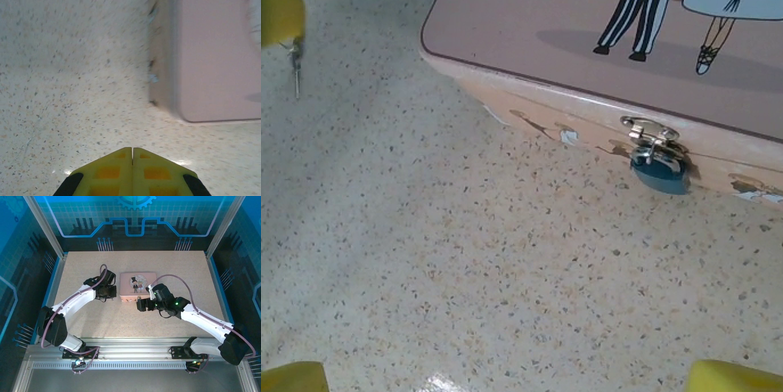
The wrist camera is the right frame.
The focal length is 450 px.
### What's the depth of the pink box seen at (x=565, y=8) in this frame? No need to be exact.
0.19 meters.

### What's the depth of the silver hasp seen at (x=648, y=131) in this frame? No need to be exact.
0.18 meters.

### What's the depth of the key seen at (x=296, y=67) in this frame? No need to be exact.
0.39 meters.

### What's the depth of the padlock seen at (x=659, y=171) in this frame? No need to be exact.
0.20 meters.

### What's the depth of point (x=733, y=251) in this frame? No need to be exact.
0.22 meters.

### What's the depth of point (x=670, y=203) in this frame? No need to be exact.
0.24 meters.

